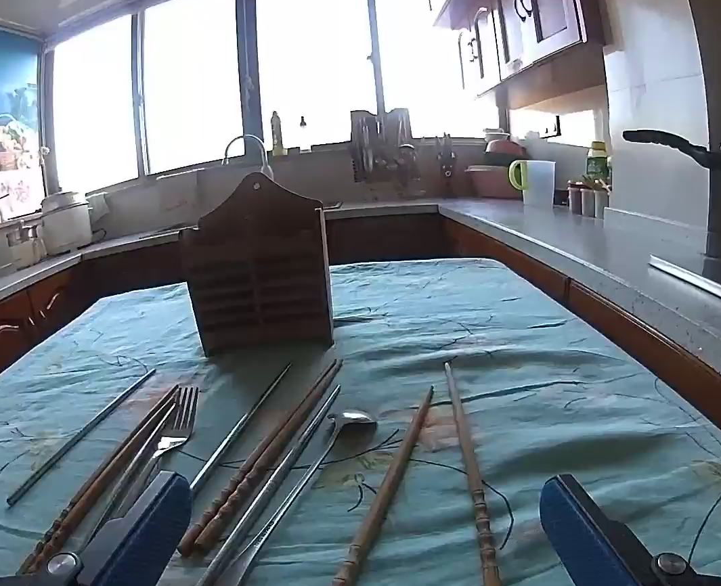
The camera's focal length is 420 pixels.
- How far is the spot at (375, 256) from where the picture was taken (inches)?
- 57.4in.
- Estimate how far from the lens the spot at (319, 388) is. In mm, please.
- 328mm.
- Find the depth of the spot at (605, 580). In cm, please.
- 5.8cm.
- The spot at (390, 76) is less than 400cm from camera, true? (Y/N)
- Y.
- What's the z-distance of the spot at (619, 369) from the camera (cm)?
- 31.2cm.
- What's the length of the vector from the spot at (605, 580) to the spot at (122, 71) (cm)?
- 268.1cm.
